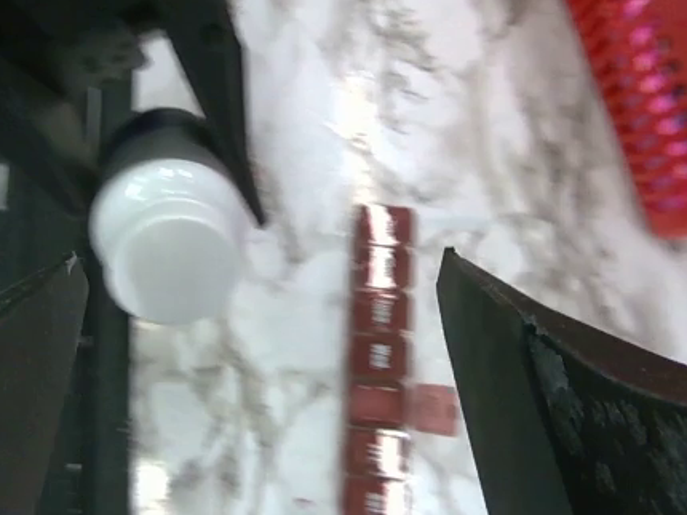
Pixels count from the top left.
Left of the end effector or right of it, where's the white cap at (170, 221)? Use a full sentence.
Answer: In the photo, the white cap at (170, 221) is found to the left of the gripper.
Measured only along the gripper's pointing direction, how far away from the fingertips is the white cap at (170, 221)? Use a full sentence.
Answer: The approach depth from the fingertips to the white cap at (170, 221) is about 1.1 inches.
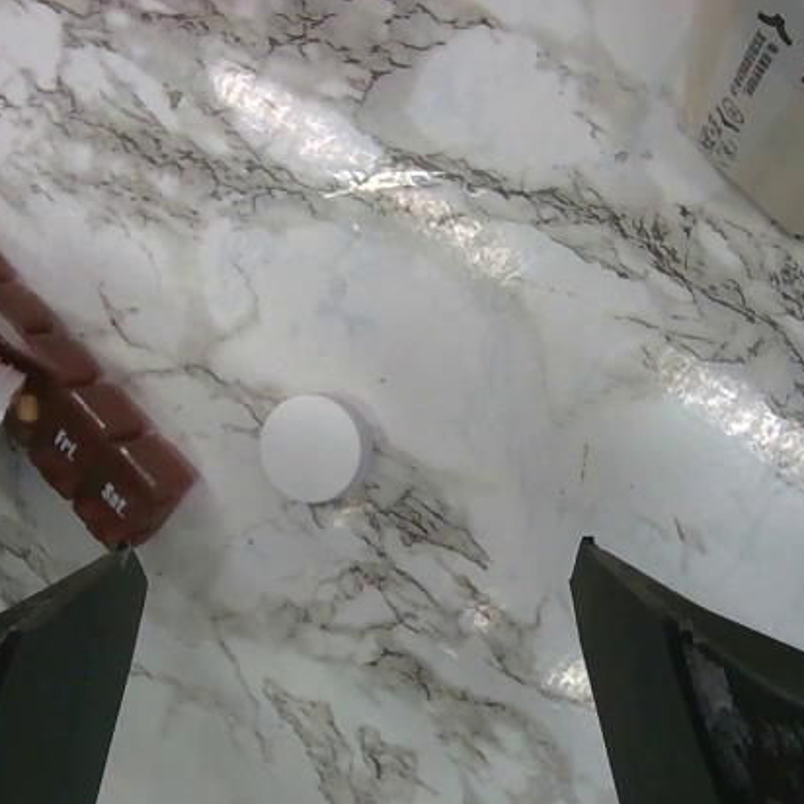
Left of the end effector or right of it, where's the marble at (440, 211)? Use a full sentence.
Answer: In the photo, the marble at (440, 211) is found to the right of the gripper.
Measured only along the gripper's pointing direction, how far away from the fingertips is the marble at (440, 211)? Use a full sentence.
Answer: The approach depth from the fingertips to the marble at (440, 211) is about 6.1 inches.
